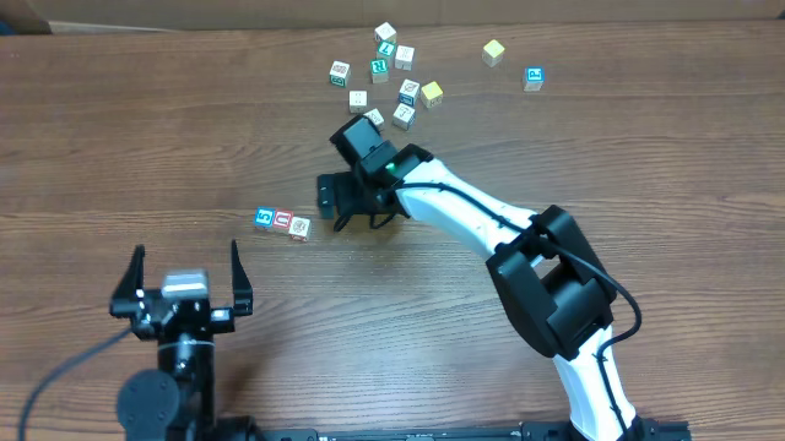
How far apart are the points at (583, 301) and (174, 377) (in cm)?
38.3
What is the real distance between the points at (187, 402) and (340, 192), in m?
0.393
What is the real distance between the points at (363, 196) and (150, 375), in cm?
38.1
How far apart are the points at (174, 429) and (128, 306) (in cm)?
14.7
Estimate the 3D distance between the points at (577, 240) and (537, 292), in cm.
6.2
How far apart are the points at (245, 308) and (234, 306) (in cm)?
1.5
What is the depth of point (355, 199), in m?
0.826
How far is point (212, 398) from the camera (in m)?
0.591
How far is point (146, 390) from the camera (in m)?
0.501
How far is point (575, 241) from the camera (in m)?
0.521
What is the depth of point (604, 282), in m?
0.534
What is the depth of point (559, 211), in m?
0.524
